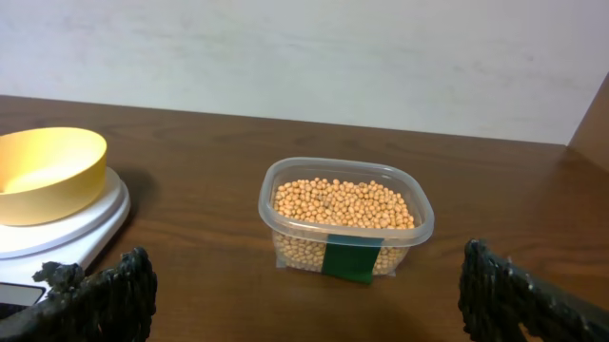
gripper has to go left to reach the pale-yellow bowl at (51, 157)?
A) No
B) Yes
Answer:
B)
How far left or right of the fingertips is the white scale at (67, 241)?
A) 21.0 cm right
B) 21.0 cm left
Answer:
B)
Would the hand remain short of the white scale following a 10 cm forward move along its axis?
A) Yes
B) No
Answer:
A)
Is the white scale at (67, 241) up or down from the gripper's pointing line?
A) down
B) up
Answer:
A)
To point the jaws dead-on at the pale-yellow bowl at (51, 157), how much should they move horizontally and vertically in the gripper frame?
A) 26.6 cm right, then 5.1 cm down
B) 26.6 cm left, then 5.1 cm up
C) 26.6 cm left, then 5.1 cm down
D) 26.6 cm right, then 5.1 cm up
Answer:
C)
